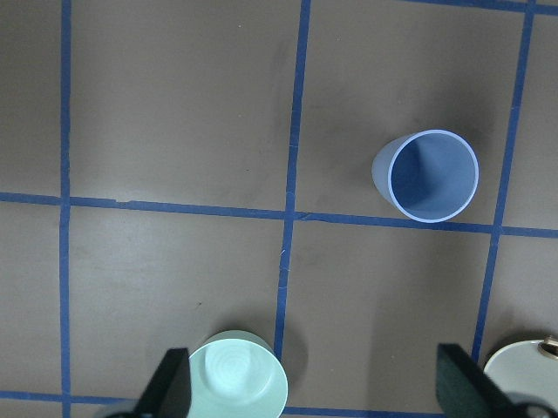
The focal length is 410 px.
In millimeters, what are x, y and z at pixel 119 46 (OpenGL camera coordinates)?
(-166, 167, -417)

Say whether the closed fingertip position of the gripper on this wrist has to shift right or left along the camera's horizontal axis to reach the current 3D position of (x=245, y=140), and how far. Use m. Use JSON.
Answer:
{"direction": "left", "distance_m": 0.050}

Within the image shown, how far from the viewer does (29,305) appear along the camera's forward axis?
18.02 inches

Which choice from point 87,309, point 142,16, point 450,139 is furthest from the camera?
point 87,309

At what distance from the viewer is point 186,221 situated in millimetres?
448

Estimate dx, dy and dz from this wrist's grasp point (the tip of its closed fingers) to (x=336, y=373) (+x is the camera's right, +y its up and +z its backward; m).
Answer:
(0.055, -0.138, -0.322)

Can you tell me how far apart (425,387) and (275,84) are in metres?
0.395

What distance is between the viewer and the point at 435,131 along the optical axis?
0.335 meters

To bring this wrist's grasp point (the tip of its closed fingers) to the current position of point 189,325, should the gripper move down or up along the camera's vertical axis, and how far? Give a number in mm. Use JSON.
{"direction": "down", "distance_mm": 76}

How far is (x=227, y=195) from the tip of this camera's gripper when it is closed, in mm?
302

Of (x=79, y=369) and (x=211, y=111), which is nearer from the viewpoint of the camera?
(x=211, y=111)

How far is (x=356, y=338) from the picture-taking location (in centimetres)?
47.5

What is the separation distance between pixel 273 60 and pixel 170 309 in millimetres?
298

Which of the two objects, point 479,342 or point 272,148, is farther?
point 479,342

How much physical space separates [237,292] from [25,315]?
0.796 ft

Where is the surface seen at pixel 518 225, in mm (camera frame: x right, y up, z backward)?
(269, -19, -459)

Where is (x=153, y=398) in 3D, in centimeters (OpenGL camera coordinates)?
(-3.5, -5.3, -11.3)

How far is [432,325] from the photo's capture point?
47.5 centimetres

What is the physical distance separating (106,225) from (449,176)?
0.360m

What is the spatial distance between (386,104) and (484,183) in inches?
5.58

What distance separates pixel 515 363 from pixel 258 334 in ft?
1.008

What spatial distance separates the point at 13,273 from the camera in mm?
451

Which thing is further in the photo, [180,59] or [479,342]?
[479,342]

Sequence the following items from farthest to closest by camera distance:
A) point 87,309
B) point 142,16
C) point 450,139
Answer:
point 87,309
point 142,16
point 450,139

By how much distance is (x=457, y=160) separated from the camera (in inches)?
14.37

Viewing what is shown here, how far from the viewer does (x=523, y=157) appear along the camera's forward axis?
446 millimetres

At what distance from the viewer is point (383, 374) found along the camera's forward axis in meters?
0.484
